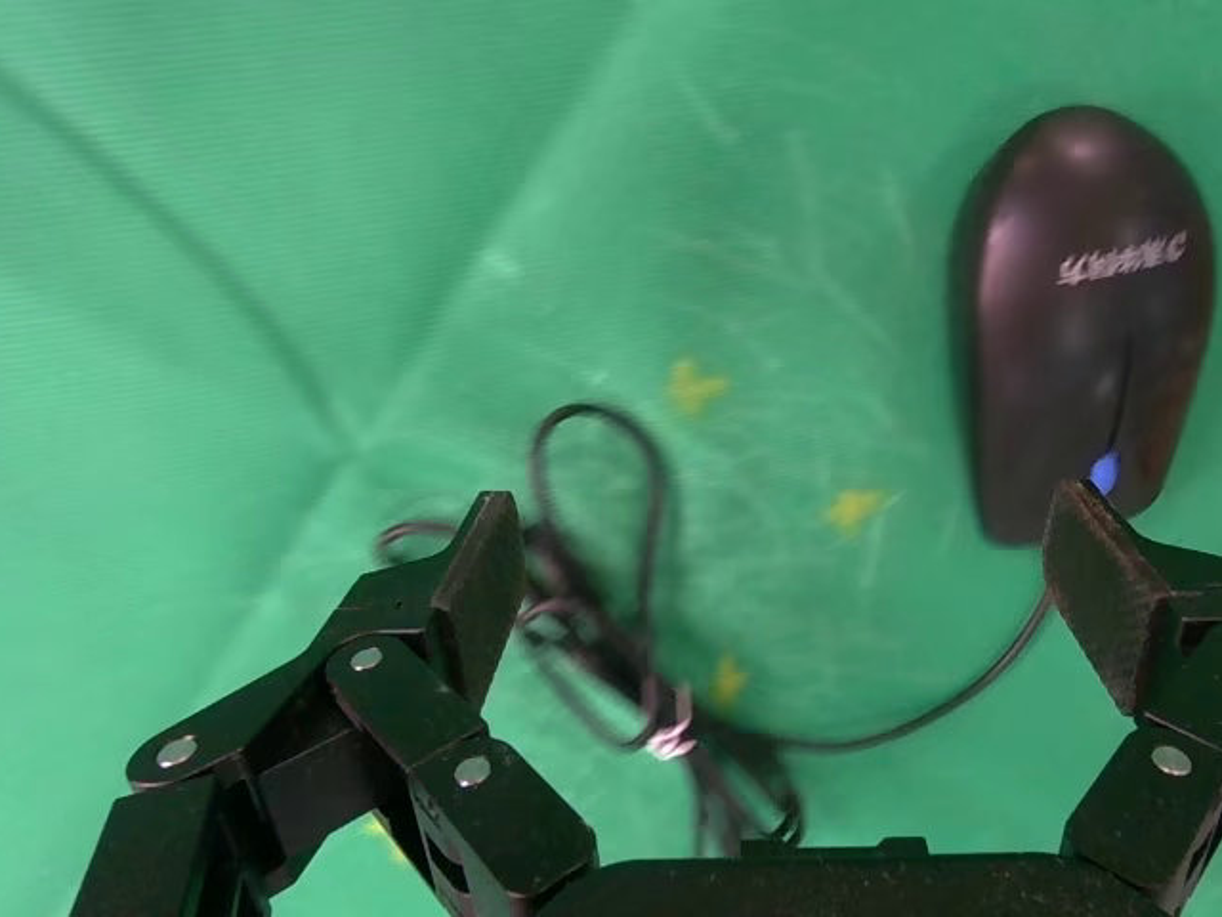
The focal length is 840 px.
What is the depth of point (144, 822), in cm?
7.7
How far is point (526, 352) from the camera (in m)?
0.189
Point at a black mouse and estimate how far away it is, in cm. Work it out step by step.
Pixel: (1079, 268)
Opposite edges: (953, 328), (1210, 320)
Span in the image = √((1210 - 953)² + (328 - 320)²) = 257 px
True span ≈ 5.8 cm
Depth = focal length × true span / span in the image = 840 × 5.8 / 257 = 19.0 cm
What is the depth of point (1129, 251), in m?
0.180
